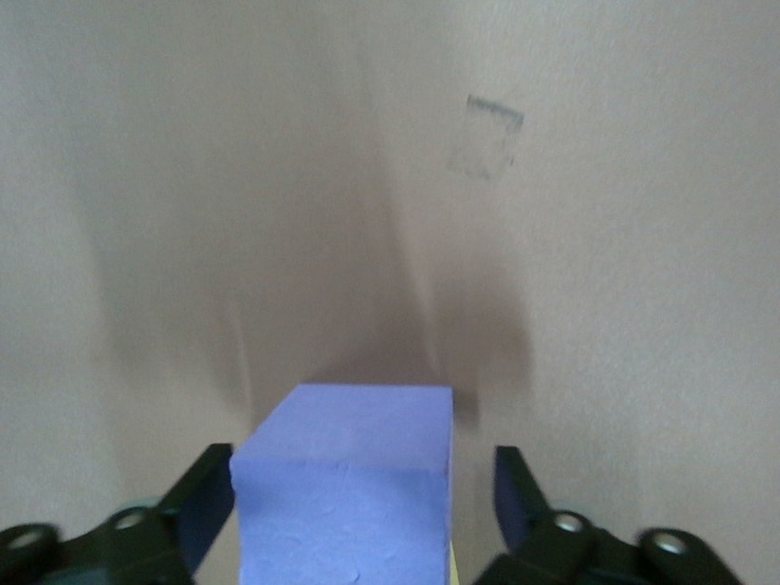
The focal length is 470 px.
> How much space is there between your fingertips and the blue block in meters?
0.045
